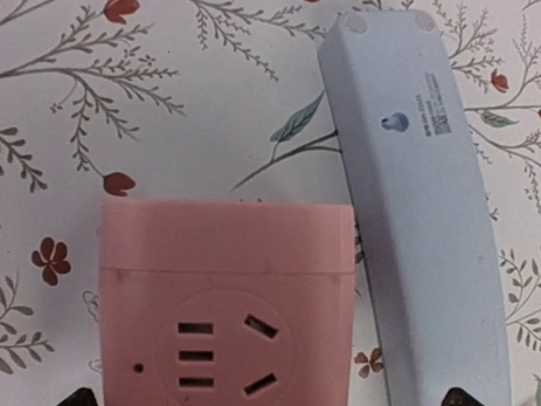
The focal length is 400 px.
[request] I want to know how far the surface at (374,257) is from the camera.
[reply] I'd estimate 138 millimeters.
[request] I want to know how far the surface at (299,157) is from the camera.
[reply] I'd estimate 149 millimeters.
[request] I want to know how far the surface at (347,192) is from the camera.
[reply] I'd estimate 150 millimeters.
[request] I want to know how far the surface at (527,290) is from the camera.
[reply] I'd estimate 158 millimeters.
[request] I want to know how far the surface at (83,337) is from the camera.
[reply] I'd estimate 133 millimeters.
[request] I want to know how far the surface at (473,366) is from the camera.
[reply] I'd estimate 121 millimeters.
